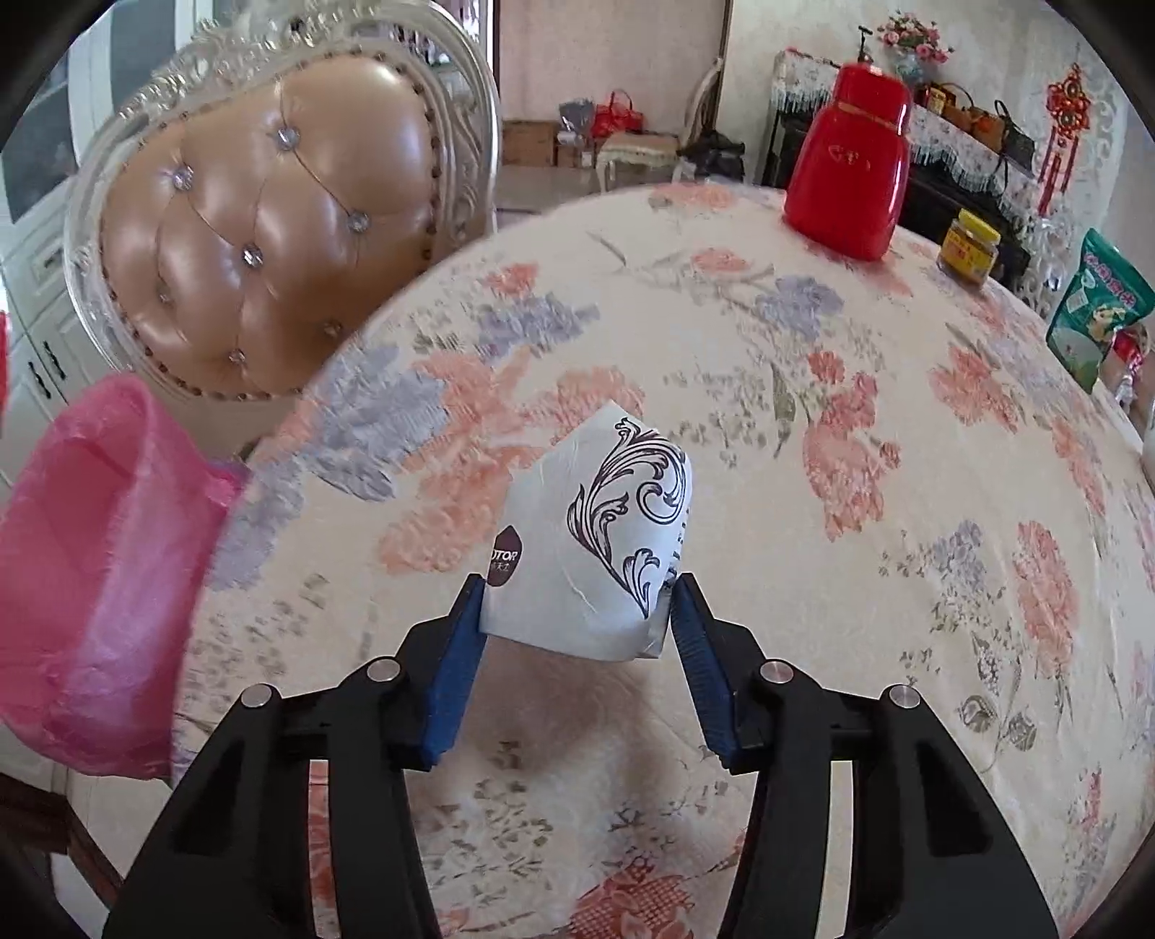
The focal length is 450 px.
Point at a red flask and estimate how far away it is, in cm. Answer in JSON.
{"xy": [852, 174], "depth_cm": 31.9}
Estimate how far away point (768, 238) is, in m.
0.378
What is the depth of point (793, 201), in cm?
40.0
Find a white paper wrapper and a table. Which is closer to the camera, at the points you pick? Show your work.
White paper wrapper: pixel (600, 550), depth ≈ 9.2 cm
Table: pixel (831, 405), depth ≈ 22.6 cm
Compare the depths: 9.2 < 22.6
Answer: white paper wrapper
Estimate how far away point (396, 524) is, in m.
0.167
